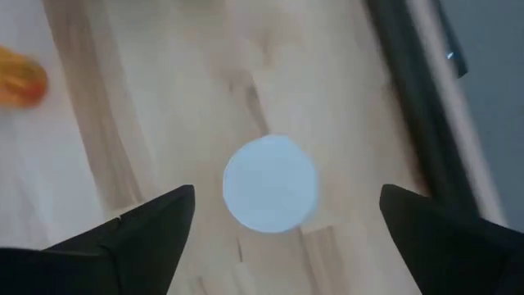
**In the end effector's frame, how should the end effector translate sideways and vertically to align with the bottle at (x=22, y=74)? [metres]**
Left: 0.173 metres; up: 0.041 metres

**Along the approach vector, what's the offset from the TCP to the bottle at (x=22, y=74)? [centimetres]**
8.7 centimetres

